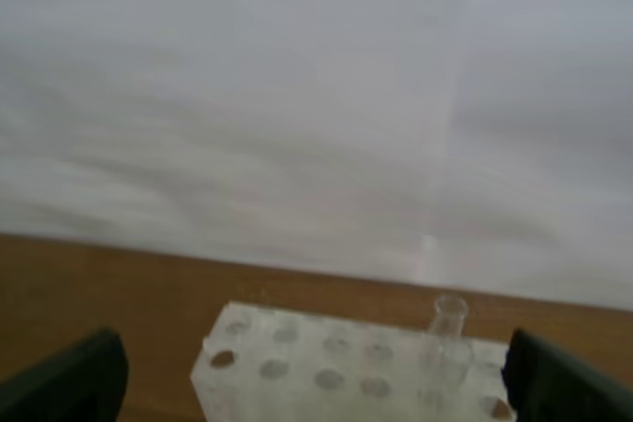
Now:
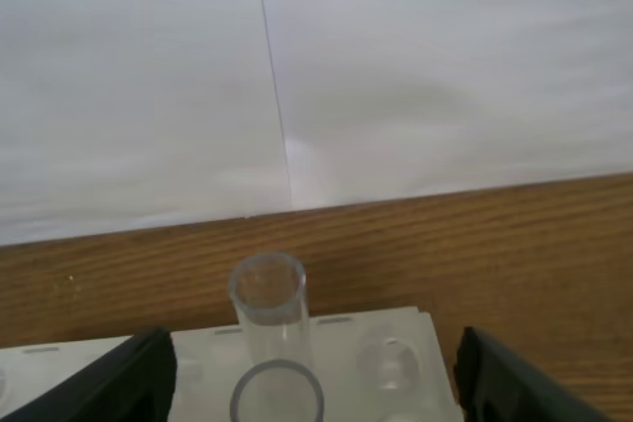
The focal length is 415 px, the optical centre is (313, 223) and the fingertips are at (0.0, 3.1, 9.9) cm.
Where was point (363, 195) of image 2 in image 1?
[467, 284]
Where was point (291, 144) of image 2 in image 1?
[426, 240]
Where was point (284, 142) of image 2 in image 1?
[422, 238]
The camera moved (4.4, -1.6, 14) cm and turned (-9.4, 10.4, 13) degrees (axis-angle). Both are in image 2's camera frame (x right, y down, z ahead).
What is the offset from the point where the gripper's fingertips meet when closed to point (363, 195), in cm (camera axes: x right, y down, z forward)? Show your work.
Same point in image 1: (467, 284)
Lens distortion: small, but there's too little parallax to triangulate reliably
Depth: about 29.8 cm
Right of the camera = (x - centre x) * depth / focal length = (363 - 313) * 29.8 / 415 = 3.6 cm
Down from the camera = (y - centre y) * depth / focal length = (195 - 223) * 29.8 / 415 = -2.0 cm
From the fingertips = (right, down, depth) - fingertips = (3.6, -2.0, 29.8) - (0.0, 3.1, 9.9) = (3.6, -5.1, 19.9) cm
Is that point where the fingertips would close? no
